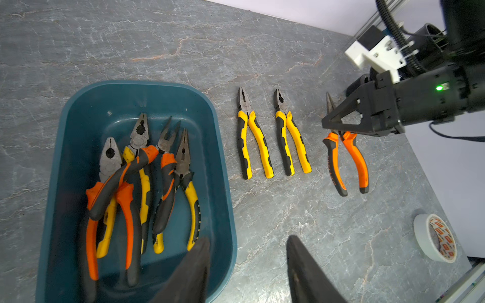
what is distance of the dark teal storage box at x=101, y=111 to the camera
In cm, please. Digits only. 22.5
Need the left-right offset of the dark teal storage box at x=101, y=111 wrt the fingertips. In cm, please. left by 18.9
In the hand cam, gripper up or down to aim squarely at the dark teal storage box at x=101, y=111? up
